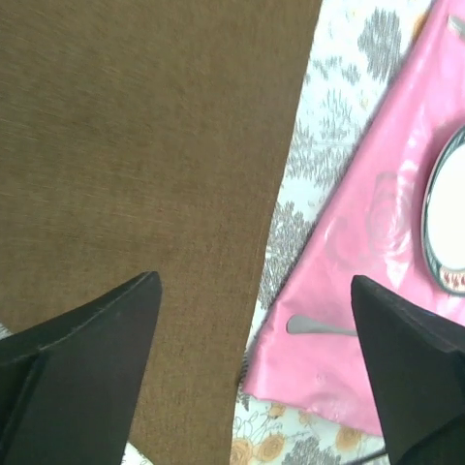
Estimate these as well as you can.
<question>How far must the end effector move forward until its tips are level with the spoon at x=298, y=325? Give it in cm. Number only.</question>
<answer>7.3</answer>
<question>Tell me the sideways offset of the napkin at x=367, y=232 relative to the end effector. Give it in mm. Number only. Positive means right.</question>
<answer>103</answer>
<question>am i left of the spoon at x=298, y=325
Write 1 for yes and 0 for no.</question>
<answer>1</answer>
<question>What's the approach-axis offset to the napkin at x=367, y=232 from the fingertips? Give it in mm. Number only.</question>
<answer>150</answer>
